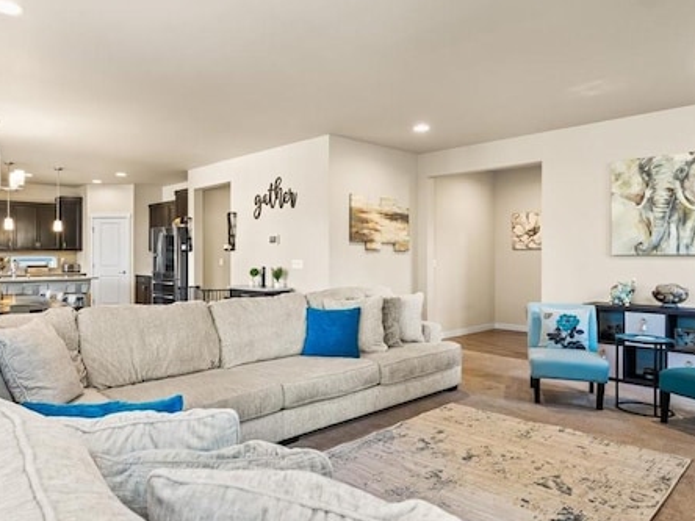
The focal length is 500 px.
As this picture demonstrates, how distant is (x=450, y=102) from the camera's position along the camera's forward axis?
4808 millimetres

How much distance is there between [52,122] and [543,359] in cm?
525

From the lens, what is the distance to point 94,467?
0.76m

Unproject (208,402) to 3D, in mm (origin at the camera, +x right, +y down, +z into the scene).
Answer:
(-765, 784, 2691)

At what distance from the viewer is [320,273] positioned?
6029 mm

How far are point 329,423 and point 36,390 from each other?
6.22 ft

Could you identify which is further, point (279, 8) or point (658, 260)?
point (658, 260)

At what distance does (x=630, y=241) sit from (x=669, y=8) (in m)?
2.81

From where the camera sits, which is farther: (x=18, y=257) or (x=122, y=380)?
(x=18, y=257)

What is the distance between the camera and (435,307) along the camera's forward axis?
7.43 m

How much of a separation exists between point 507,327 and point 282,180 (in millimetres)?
4660

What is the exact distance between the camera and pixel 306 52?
138 inches

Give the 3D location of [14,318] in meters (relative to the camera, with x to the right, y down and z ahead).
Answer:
(-1.91, 0.33, 2.69)

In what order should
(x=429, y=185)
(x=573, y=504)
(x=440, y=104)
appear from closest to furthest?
(x=573, y=504), (x=440, y=104), (x=429, y=185)

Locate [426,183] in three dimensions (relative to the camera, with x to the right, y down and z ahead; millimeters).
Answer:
(1076, -1069, 7218)

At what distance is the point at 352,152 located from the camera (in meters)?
6.24

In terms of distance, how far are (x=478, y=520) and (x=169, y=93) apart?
12.7 ft

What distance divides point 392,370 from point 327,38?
242 centimetres

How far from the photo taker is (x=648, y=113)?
538 centimetres

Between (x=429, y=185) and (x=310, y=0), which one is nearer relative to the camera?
(x=310, y=0)

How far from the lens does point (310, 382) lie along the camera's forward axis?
10.8 feet

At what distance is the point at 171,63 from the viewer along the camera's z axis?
3605mm

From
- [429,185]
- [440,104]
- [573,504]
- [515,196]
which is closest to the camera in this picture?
[573,504]
